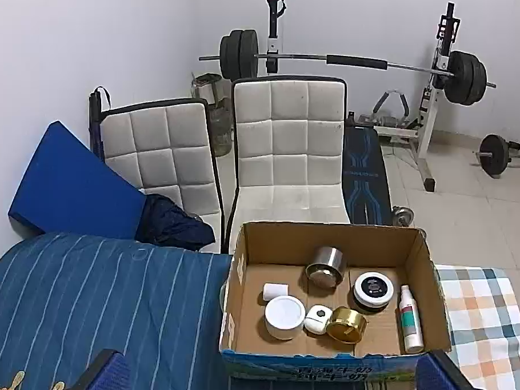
> Where should a highlight box go to cover the gold-lidded tin at pixel (346, 325), left or right?
right
> Seen through the back of a slide of this image, which side holds the gold-lidded tin at pixel (346, 325), right or left?
left
